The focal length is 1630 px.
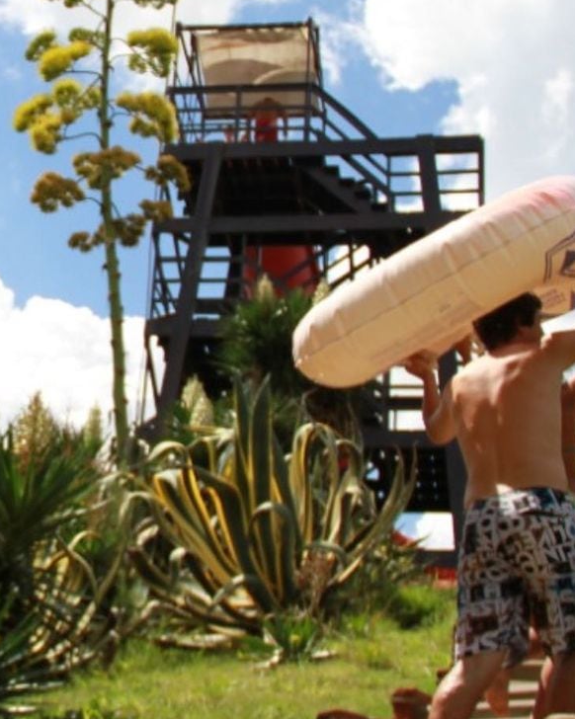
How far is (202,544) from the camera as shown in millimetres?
11087

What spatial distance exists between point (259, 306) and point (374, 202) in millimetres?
8737

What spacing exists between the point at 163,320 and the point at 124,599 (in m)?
15.2

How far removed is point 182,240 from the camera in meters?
26.7

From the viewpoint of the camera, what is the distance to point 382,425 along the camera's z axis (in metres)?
23.7

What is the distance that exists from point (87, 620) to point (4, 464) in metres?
1.49

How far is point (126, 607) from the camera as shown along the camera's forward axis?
10.5m

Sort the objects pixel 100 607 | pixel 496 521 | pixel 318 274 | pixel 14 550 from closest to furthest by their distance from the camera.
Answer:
pixel 496 521, pixel 14 550, pixel 100 607, pixel 318 274

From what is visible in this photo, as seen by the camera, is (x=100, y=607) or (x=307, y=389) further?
(x=307, y=389)

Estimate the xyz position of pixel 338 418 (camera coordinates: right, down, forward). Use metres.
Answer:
(0.54, 0.63, 17.52)

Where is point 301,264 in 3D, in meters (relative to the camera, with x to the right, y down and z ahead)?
(0.24, -1.59, 27.07)

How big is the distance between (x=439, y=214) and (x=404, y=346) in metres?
20.1

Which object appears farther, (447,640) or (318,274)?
(318,274)

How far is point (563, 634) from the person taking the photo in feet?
15.5

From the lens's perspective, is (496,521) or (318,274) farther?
(318,274)

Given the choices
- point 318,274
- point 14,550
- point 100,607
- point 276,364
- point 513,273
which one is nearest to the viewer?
point 513,273

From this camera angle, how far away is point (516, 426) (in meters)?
4.92

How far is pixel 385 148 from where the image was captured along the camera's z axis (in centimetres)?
2695

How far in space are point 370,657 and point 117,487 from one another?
288 cm

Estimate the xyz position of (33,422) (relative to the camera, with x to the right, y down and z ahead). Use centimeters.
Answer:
(-193, 47, 1235)

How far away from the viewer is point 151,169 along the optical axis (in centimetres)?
1532

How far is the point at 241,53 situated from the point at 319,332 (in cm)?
2282

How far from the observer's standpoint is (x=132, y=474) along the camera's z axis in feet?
40.1
